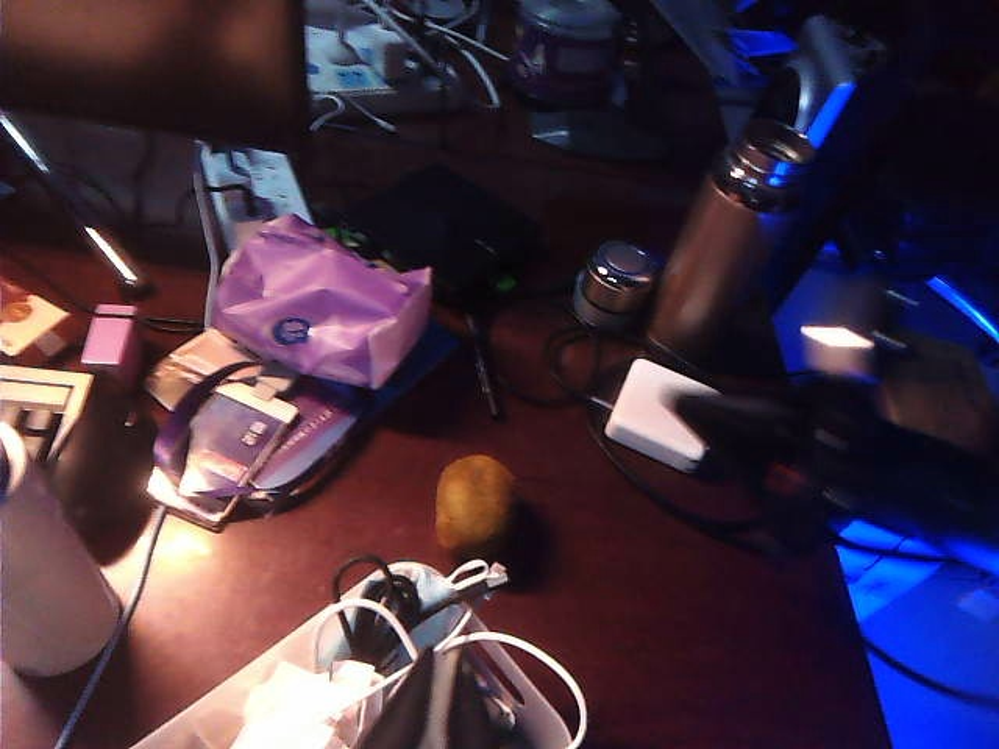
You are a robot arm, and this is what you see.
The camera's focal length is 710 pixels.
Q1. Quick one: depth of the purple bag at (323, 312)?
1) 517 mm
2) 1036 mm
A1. 1

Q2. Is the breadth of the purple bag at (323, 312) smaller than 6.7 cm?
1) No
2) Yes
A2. 1

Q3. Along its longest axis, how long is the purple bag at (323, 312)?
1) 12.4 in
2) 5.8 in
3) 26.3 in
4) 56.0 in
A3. 2

